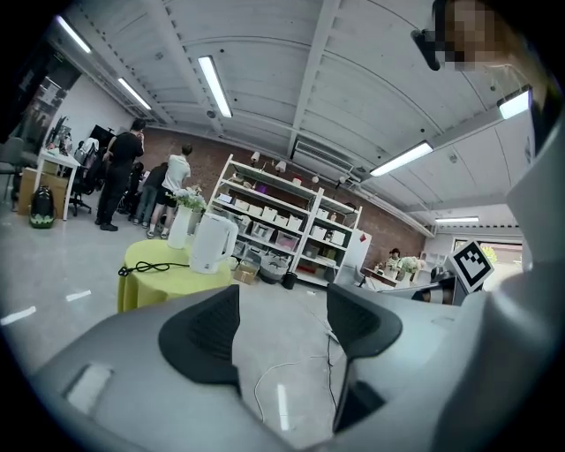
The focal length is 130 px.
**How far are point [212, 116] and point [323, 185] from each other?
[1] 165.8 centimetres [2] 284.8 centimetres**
[2] 284.8 centimetres

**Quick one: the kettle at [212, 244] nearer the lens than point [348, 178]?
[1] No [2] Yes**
[2] Yes

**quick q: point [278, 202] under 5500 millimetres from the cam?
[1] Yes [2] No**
[1] Yes

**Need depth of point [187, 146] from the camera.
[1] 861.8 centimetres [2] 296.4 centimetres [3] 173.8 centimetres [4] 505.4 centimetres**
[3] 173.8 centimetres

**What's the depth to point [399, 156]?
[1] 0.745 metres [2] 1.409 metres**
[2] 1.409 metres

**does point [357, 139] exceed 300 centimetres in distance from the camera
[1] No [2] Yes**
[1] No

